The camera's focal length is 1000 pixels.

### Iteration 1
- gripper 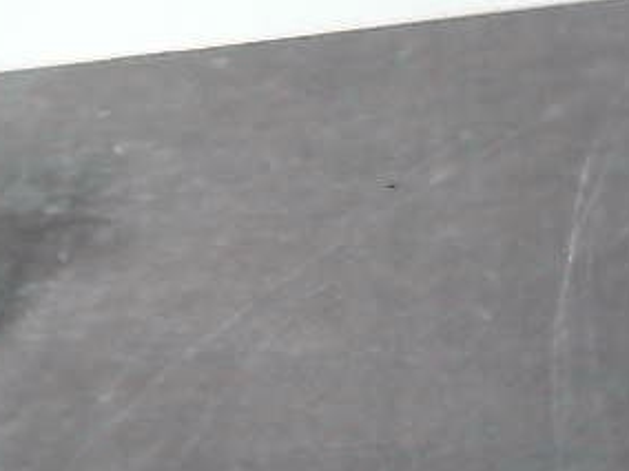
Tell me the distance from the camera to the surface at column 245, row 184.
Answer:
21.3 inches.

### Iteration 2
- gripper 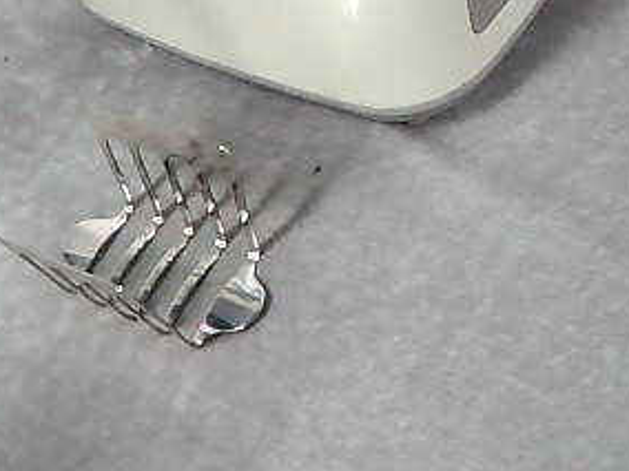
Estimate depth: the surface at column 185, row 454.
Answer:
15.8 inches.
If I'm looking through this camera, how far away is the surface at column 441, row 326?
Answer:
16.0 inches.
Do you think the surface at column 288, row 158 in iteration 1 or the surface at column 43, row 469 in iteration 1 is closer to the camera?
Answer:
The surface at column 43, row 469 in iteration 1.

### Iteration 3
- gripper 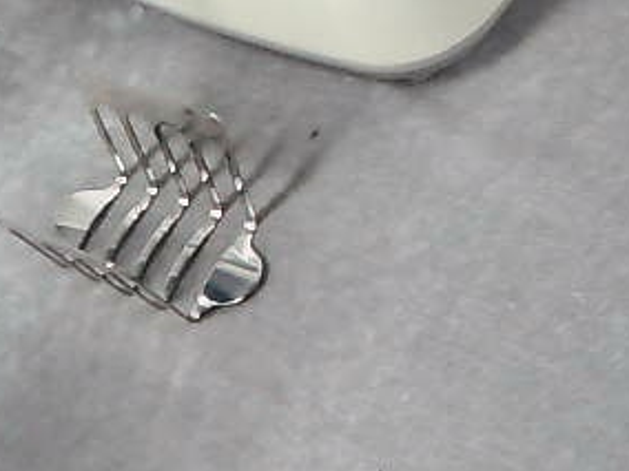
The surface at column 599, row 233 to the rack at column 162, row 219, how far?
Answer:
7.3 inches.

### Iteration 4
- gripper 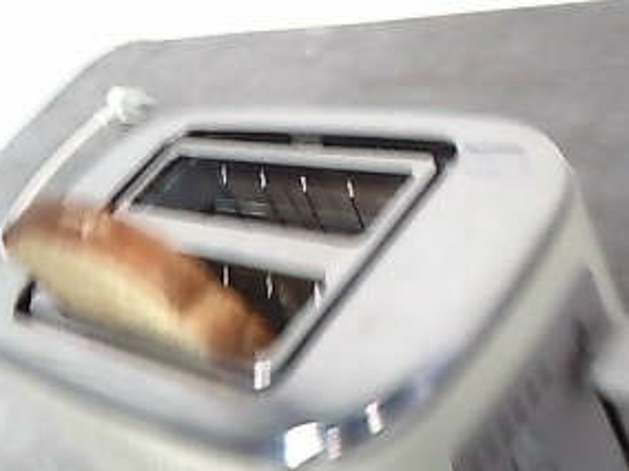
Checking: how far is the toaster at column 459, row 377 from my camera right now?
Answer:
11.1 inches.
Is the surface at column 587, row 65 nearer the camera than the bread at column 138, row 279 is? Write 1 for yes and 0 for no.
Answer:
0

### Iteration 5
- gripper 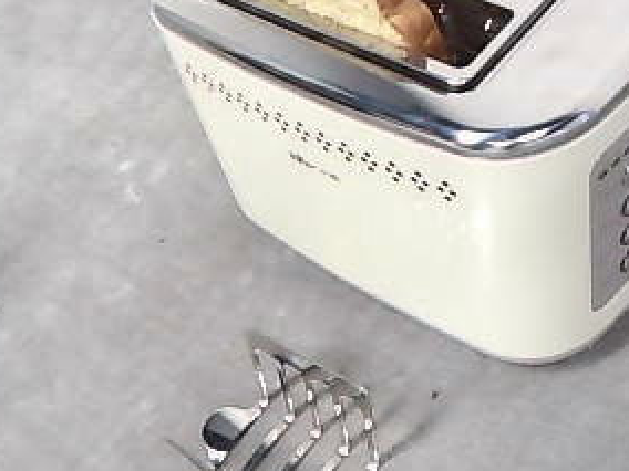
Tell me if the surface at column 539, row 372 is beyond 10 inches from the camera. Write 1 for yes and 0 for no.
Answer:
1
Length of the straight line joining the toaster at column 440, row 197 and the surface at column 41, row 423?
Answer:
11.3 inches.
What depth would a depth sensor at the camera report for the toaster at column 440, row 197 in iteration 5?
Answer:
16.9 inches.
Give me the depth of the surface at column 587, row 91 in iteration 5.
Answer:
15.5 inches.
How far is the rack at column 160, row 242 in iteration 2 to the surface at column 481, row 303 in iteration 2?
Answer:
6.1 inches.
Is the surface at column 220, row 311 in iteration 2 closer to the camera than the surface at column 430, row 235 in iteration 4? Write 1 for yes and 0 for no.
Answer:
0
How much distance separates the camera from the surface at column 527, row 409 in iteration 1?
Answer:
13.3 inches.
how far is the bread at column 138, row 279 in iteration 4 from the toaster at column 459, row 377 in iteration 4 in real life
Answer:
4.3 inches.
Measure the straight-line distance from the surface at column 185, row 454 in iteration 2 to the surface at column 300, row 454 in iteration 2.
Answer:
1.9 inches.
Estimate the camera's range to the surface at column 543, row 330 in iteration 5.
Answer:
19.1 inches.
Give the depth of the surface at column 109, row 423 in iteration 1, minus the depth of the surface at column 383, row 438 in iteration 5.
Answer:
-6.1 inches.
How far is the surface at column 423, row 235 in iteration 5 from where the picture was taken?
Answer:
18.2 inches.
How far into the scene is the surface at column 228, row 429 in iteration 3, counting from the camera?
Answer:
15.4 inches.
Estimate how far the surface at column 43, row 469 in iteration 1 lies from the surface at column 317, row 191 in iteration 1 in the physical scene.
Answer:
9.0 inches.
